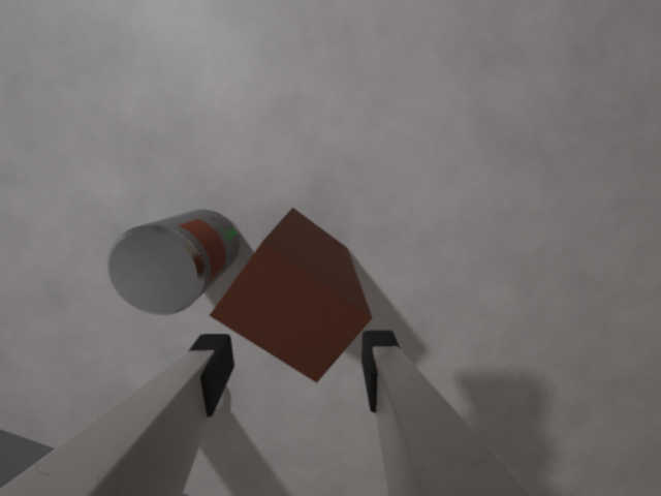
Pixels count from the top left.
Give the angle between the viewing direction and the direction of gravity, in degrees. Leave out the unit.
14
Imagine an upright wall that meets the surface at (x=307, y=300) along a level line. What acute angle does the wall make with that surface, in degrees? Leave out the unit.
90
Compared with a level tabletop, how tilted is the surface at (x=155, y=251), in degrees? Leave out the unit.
0
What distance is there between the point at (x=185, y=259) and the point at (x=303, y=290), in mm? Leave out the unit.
112
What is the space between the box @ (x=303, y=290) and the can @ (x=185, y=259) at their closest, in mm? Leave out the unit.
27
